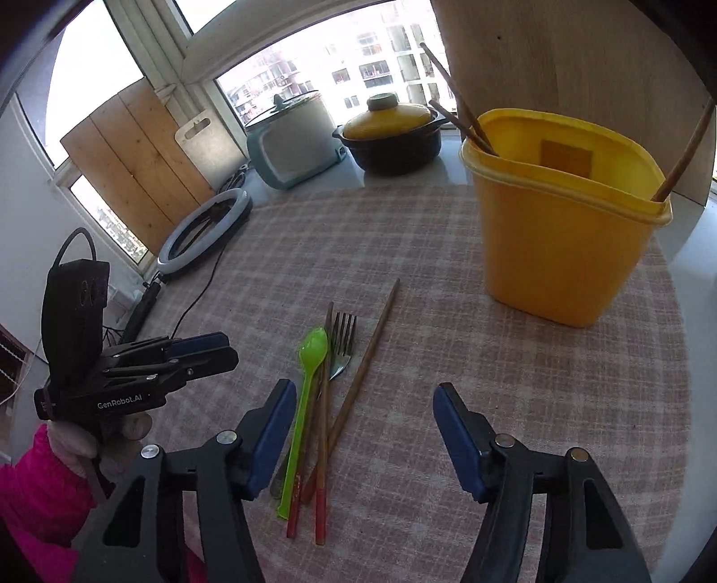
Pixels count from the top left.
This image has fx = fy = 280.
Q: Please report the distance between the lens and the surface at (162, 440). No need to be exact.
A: 258 millimeters
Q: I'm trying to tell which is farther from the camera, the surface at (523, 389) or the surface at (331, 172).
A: The surface at (331, 172)
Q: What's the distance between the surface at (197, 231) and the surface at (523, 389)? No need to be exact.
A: 676 millimeters
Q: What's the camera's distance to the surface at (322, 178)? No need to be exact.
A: 468 millimeters
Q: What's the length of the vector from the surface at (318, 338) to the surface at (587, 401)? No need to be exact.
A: 235 millimeters
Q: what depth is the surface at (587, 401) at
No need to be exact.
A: 152 millimeters
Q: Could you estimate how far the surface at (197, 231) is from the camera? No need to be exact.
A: 548 millimeters
